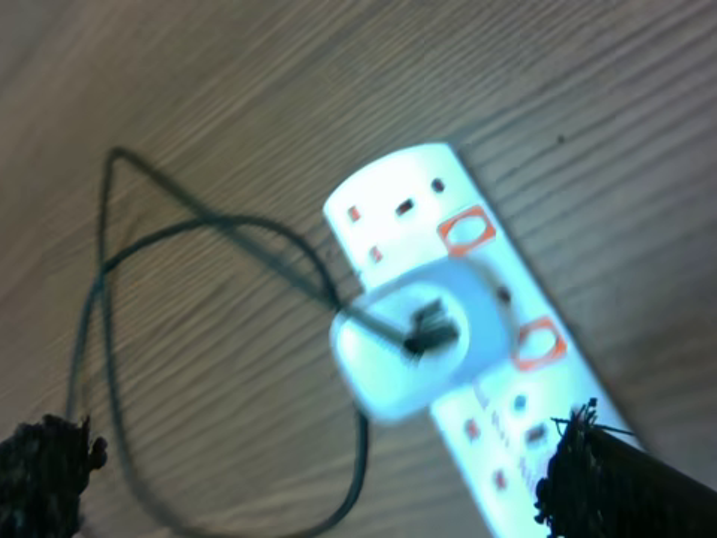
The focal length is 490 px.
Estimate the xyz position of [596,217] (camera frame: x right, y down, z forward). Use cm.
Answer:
(10.2, -2.2, 21.4)

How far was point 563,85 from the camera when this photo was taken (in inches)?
8.66

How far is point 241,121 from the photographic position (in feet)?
0.941

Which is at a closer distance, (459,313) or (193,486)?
(459,313)

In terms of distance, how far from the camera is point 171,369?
306 mm

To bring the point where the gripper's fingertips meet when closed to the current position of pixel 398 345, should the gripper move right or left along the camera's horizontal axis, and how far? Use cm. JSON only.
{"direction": "right", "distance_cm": 2.1}

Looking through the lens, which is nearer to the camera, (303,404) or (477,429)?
(477,429)

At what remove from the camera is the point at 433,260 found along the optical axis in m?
0.192

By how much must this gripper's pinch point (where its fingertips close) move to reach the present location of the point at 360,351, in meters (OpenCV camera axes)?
(0.008, -0.001, 0.100)

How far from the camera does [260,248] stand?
281mm

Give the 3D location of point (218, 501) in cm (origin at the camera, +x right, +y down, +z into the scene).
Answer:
(-8.6, 14.2, 29.0)

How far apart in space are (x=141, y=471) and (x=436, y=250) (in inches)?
9.94

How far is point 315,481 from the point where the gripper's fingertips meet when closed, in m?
0.190

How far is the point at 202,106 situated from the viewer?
0.980 ft

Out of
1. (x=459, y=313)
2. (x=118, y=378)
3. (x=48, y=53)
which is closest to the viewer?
(x=459, y=313)

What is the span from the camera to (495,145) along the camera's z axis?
9.10 inches

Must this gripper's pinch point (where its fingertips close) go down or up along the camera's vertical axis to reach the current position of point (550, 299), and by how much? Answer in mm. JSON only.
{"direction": "up", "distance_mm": 21}

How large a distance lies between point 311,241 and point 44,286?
0.237 meters

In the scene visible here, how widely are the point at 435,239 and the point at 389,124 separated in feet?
0.244

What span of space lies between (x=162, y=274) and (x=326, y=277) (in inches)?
4.75

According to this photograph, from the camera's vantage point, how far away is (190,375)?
30.0 centimetres

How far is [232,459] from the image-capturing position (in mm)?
287

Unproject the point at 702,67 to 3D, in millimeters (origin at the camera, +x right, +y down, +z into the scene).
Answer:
(137, -80, 201)

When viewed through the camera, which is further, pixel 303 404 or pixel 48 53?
pixel 48 53

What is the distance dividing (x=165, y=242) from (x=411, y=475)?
0.205 metres

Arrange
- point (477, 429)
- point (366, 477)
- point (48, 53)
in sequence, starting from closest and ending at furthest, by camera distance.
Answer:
point (477, 429)
point (366, 477)
point (48, 53)

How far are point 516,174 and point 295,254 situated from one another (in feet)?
0.400
